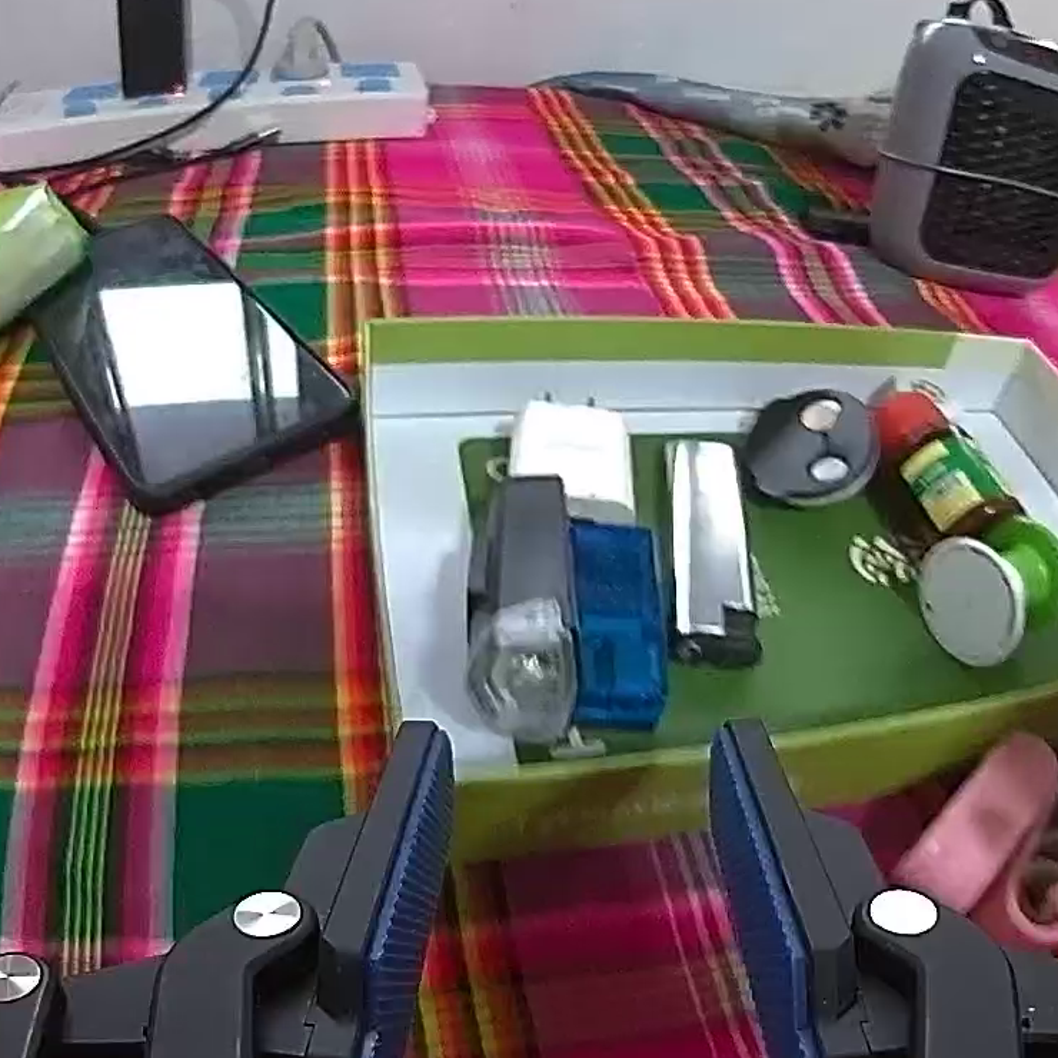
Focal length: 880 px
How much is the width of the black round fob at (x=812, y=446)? 42 millimetres.
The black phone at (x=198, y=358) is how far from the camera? 258 millimetres.
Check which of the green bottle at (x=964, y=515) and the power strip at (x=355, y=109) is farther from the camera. The power strip.
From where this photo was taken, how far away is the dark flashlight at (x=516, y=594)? 168 millimetres.
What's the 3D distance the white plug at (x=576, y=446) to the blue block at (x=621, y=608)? 50 millimetres.
